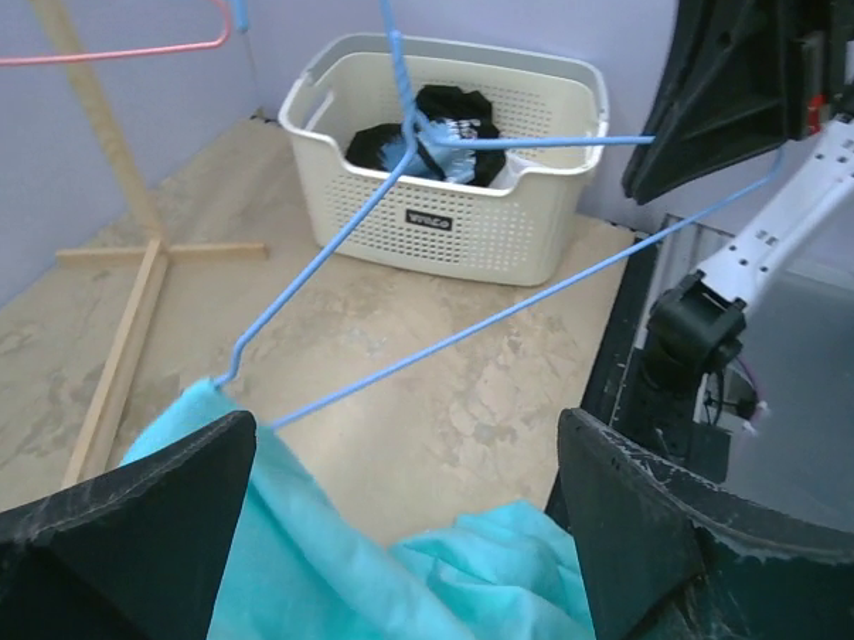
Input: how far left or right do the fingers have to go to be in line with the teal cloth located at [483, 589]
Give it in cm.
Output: 4.5 right
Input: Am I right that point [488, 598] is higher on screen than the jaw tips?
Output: no
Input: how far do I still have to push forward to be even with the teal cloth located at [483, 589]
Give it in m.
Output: 0.055
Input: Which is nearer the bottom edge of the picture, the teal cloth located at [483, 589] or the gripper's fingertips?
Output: the teal cloth located at [483, 589]
